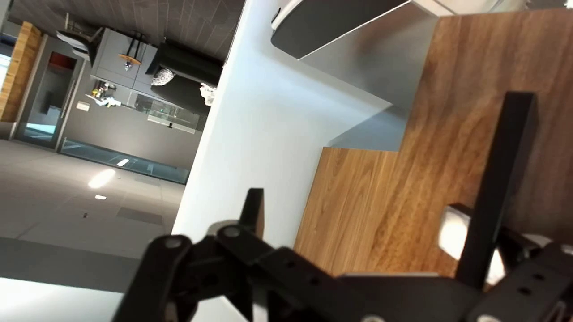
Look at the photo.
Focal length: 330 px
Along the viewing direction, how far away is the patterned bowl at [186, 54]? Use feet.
Can't see any patterned bowl.

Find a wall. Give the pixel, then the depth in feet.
[269, 134], 2.9 feet

